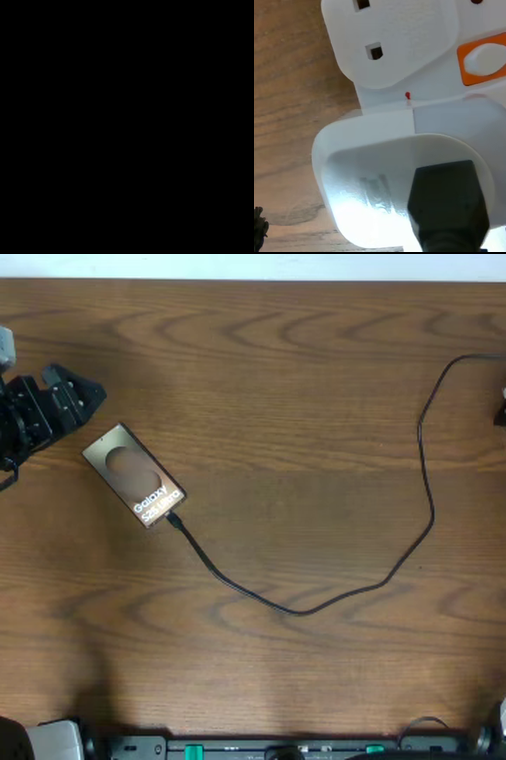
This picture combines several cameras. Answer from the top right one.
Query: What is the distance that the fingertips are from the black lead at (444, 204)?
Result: roughly 48mm
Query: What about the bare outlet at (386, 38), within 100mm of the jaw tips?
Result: yep
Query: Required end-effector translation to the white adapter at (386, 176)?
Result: right: 3mm, then up: 26mm, then back: 9mm
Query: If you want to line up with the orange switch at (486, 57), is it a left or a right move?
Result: right
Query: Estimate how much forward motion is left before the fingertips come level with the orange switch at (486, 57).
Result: roughly 23mm
